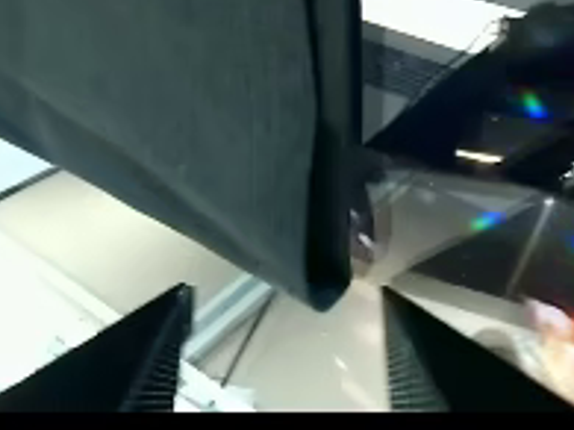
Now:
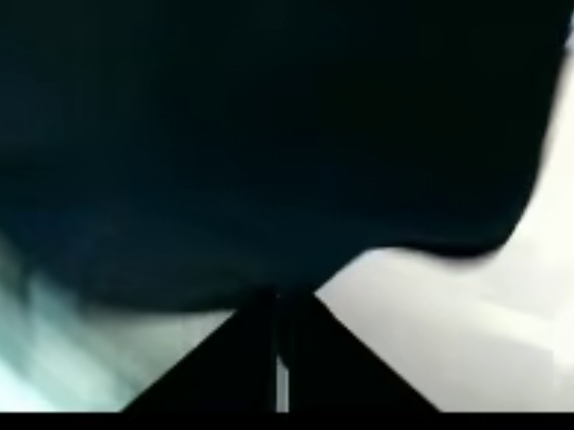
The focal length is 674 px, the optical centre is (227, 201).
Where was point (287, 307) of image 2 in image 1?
on the gripper
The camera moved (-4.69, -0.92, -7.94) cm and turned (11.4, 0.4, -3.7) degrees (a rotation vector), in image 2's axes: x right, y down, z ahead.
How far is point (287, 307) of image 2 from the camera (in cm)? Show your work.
Match in image 1: it moves with the camera, so can't triangulate
Depth ≈ 15.1 cm
